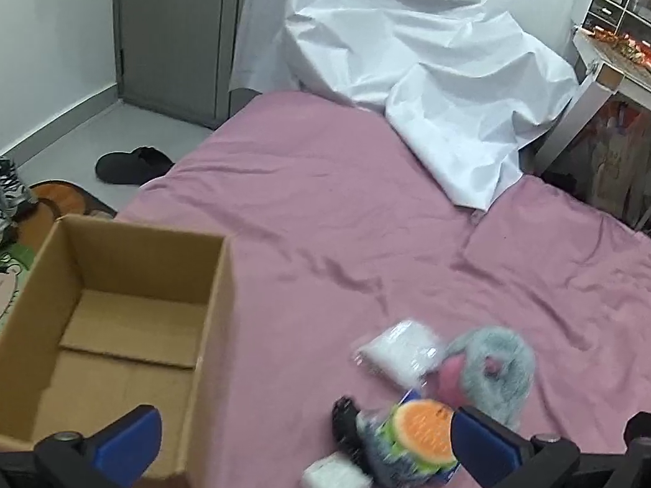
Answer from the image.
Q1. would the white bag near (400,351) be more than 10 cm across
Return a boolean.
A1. False

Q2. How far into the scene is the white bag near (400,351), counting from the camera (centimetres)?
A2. 38.5

